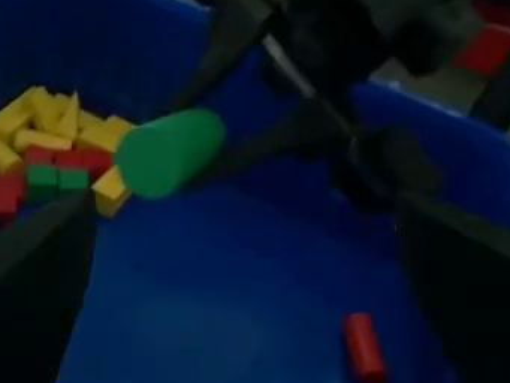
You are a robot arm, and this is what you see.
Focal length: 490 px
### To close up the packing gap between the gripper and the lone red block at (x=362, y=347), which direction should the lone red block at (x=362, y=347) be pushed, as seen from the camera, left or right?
left

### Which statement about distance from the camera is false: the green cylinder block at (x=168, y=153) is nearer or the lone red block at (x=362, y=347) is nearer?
the lone red block is nearer

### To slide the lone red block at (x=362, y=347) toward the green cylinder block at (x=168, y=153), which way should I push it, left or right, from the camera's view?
left

